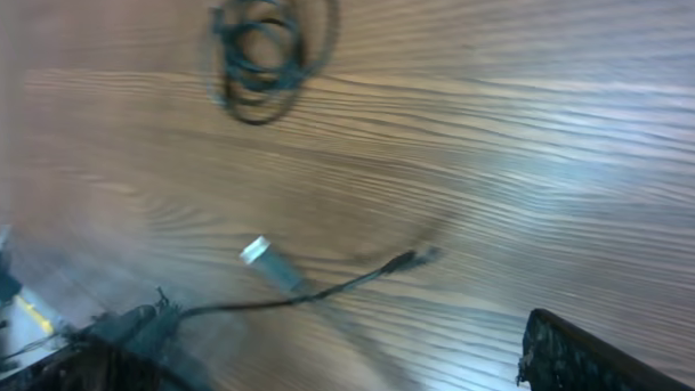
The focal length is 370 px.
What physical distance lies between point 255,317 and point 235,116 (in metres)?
0.221

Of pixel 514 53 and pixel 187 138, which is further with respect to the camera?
pixel 187 138

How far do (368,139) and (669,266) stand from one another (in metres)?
0.224

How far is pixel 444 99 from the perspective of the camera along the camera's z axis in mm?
291

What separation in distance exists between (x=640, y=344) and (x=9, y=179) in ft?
3.418

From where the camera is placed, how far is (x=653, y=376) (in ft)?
0.200

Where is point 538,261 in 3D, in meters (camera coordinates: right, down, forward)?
(0.133, 0.046, 0.257)

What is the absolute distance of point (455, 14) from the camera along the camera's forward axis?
285 millimetres

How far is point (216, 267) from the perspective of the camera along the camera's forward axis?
431 millimetres

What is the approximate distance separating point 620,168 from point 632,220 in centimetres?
3.4

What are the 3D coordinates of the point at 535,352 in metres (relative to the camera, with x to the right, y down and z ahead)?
(0.046, 0.038, 0.090)

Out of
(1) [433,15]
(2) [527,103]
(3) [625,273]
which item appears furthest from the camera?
(1) [433,15]

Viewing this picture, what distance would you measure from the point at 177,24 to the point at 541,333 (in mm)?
528

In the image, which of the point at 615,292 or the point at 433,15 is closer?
the point at 615,292

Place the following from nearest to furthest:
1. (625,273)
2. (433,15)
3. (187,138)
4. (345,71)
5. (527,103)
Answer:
1. (625,273)
2. (527,103)
3. (433,15)
4. (345,71)
5. (187,138)

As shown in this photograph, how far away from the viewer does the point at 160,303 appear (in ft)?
1.609

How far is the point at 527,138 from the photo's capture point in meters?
0.259

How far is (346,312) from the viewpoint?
33.9 centimetres

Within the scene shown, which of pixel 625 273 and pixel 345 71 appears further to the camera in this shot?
pixel 345 71

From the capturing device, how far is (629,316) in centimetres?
23.0

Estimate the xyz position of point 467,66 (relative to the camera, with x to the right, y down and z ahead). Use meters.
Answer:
(0.092, -0.099, 0.281)

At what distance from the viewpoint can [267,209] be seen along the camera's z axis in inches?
15.30

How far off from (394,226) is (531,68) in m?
0.157
